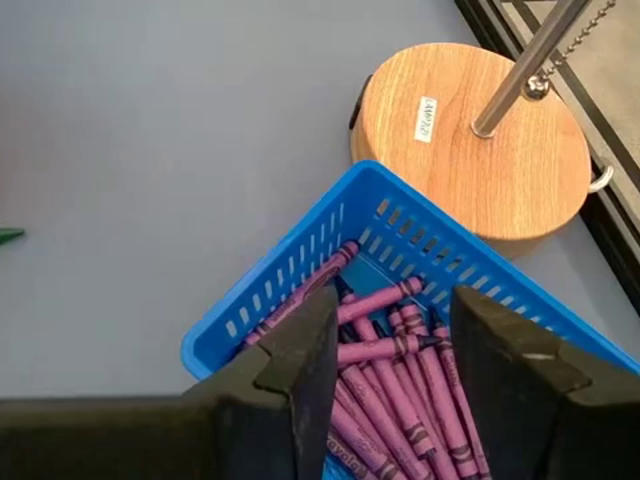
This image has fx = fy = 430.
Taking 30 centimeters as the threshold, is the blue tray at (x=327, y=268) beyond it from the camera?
no

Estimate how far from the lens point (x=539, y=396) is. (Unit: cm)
about 6.5 centimeters

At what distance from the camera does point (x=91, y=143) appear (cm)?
about 23.8 centimeters

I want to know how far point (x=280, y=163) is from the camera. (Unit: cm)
about 25.0 centimeters

